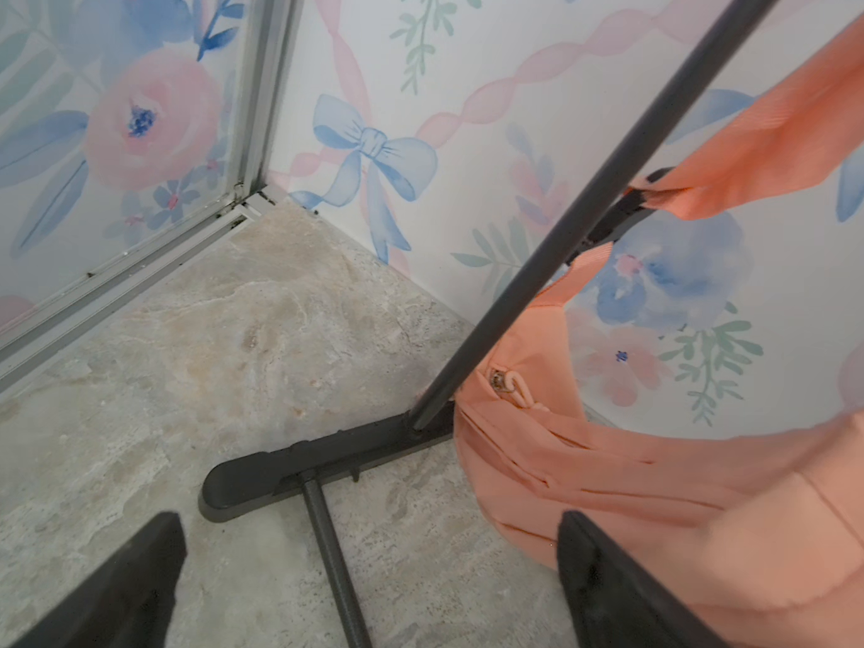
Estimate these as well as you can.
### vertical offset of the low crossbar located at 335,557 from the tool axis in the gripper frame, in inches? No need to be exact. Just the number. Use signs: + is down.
7

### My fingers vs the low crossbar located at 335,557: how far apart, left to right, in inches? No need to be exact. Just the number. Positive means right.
-1

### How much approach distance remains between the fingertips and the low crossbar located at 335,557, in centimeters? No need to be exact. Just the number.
10

